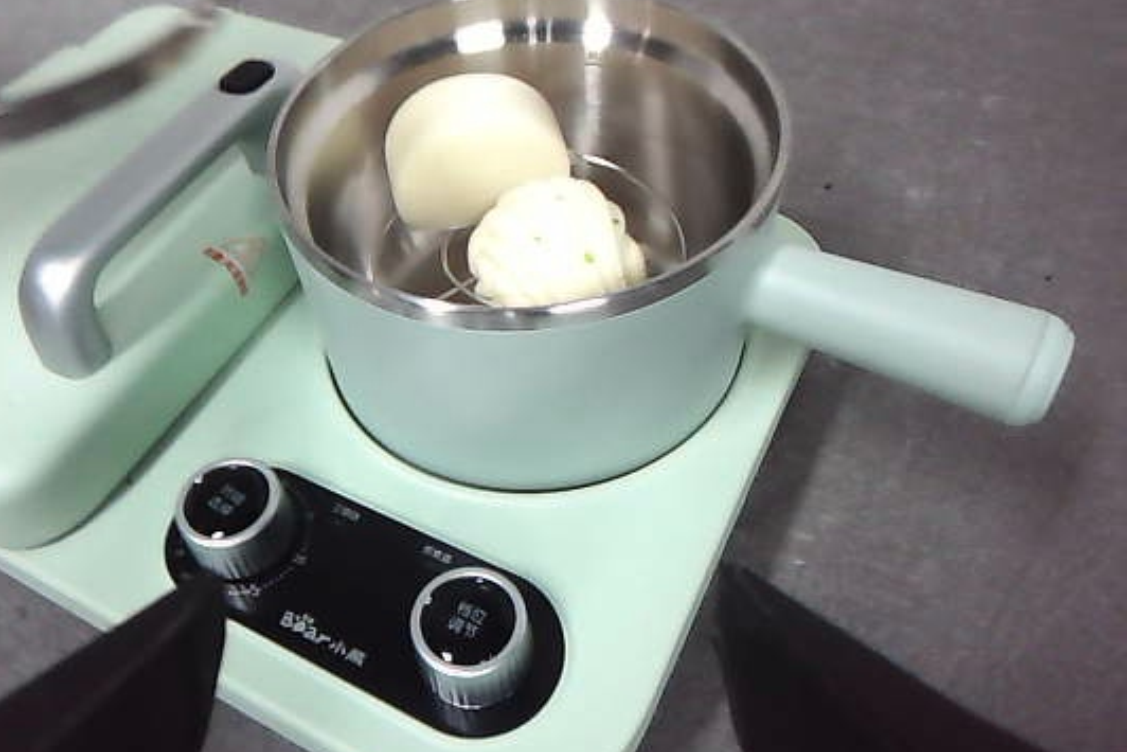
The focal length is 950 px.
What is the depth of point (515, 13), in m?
0.338
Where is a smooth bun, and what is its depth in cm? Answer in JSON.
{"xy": [475, 147], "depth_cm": 31.8}
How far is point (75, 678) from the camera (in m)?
0.092
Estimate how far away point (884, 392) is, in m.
0.387
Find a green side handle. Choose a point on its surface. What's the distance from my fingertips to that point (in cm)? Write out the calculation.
Where the fingertips would meet: pixel (473, 598), depth: about 12.3 cm
Green side handle: pixel (905, 333), depth: about 25.9 cm
Forward = object depth - fingertip depth = 25.9 - 12.3 = 13.6 cm
Right of the fingertips: about 11.8 cm
Down from the fingertips: about -3.9 cm
Straight-line distance = sqrt(forward^2 + right^2 + down^2) = sqrt(13.6^2 + 11.8^2 + (-3.9)^2) = 18.4 cm
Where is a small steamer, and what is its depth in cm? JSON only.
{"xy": [534, 246], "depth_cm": 29.2}
